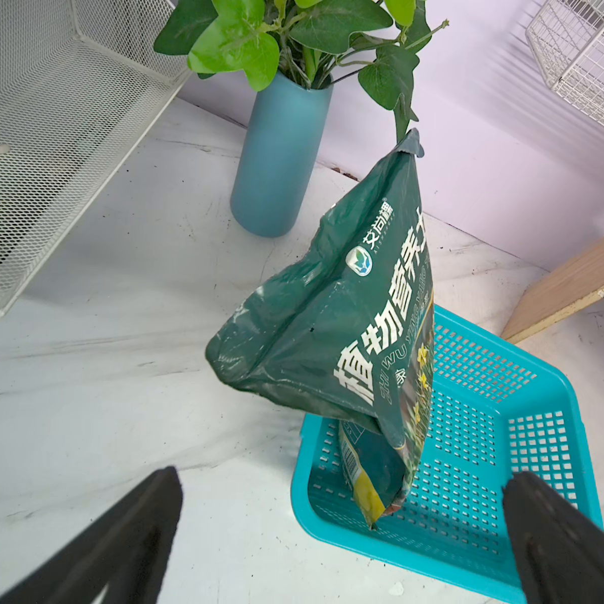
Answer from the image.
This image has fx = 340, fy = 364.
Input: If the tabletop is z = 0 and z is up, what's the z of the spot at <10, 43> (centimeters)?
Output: It's 15 centimetres up.
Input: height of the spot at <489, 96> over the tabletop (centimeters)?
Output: Its height is 23 centimetres.
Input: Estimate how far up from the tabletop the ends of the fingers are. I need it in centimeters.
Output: The drop is 30 centimetres.
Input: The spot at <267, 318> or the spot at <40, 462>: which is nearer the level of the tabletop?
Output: The spot at <40, 462> is lower.
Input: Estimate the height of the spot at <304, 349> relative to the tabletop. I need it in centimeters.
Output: Its height is 26 centimetres.
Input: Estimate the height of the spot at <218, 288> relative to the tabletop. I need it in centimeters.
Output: It's 0 centimetres up.
